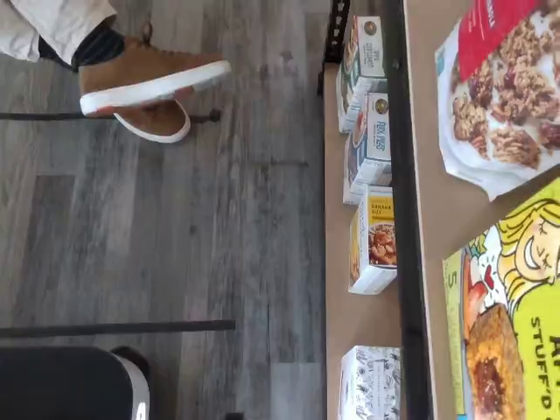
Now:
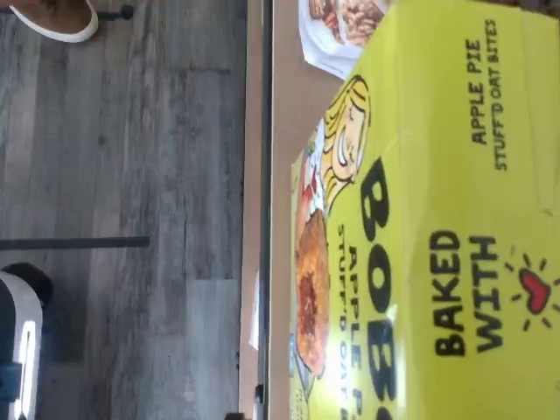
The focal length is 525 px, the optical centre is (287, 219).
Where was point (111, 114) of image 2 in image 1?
[201, 205]
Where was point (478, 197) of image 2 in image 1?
out of view
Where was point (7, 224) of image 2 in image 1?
[106, 309]
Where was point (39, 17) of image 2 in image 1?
[140, 122]
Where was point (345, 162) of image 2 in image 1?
[536, 266]
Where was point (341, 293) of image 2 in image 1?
[541, 376]
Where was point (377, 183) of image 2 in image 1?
out of view
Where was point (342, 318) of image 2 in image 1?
[545, 398]
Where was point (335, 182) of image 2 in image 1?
[523, 282]
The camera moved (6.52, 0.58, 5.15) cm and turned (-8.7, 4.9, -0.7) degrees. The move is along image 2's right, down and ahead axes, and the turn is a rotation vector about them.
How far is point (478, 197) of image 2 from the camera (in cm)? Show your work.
In image 1: out of view, so can't triangulate
Depth: about 12.8 cm
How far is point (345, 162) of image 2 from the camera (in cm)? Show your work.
In image 1: (536, 266)
Lens distortion: small
With the camera's turn undone = (536, 266) rotated by (8.7, -4.9, 0.7) degrees = (482, 188)
Shift in x = 482 - 345 = 137 px
Pixels from centre = 482 - 287 = 195 px
Depth = (focal length * move right - pixels from centre * move ahead) / shift = (525 * 6.52 - 195 * 5.15) / 137 = (3423 - 1004.25) / 137 = 2418.75 / 137 = 17.7 cm
